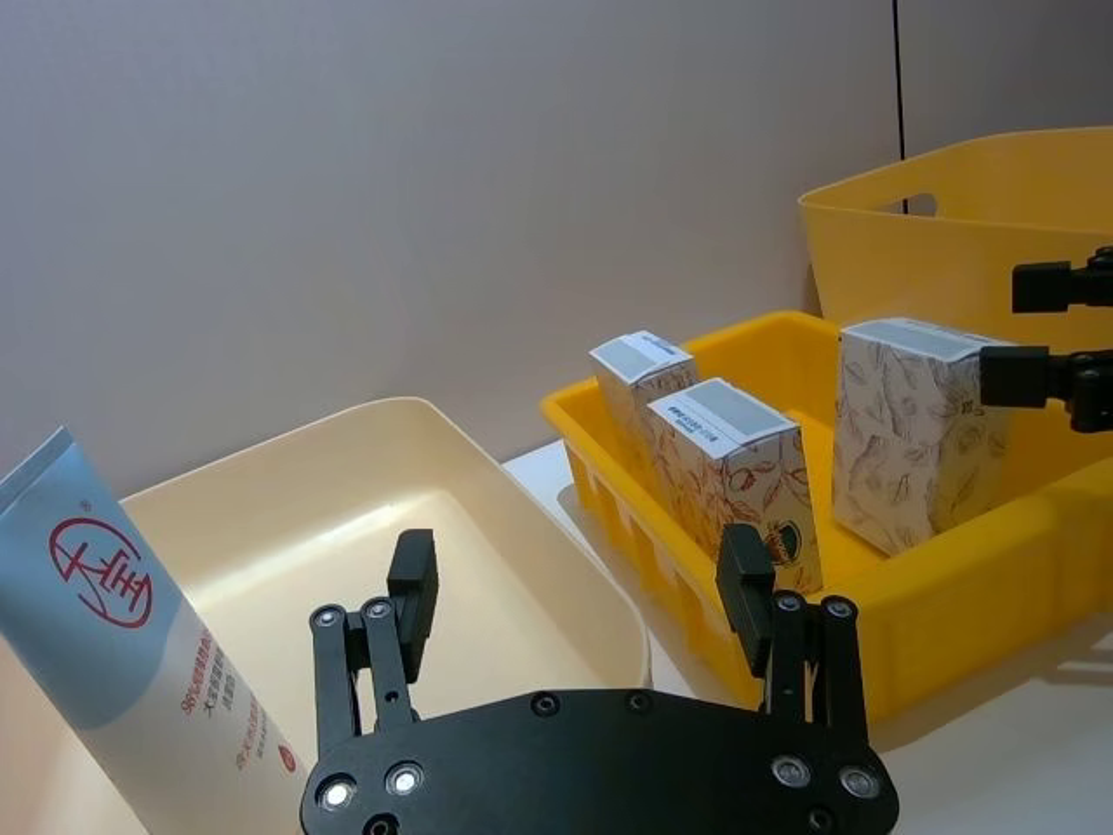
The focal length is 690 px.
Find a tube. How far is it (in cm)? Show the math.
Pixel: (105, 611)
Edge pixels: (59, 714), (197, 617)
Apparent span = sqrt((197 - 59)**2 + (714 - 617)**2) = 169 px
Actual span ~ 5.0 cm
Distance from the camera = focal length * actual span / apparent span = 690 * 5.0 / 169 = 20.4 cm
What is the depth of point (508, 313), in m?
0.481
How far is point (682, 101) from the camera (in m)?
0.478
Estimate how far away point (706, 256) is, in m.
0.525
